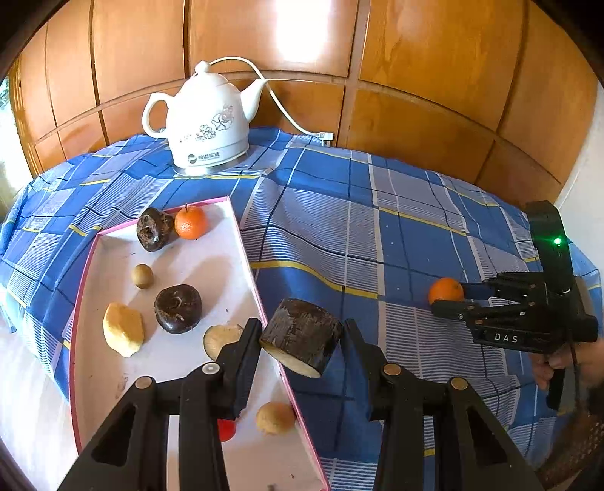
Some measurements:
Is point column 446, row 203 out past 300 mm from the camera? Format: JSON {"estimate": true}
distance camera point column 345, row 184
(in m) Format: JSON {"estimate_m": 0.353}
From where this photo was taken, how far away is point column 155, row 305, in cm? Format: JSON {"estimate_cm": 16.4}
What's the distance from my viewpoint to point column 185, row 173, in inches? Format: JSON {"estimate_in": 13.8}
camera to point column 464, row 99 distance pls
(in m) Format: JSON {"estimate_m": 0.317}
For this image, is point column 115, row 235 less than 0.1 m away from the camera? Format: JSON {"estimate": false}
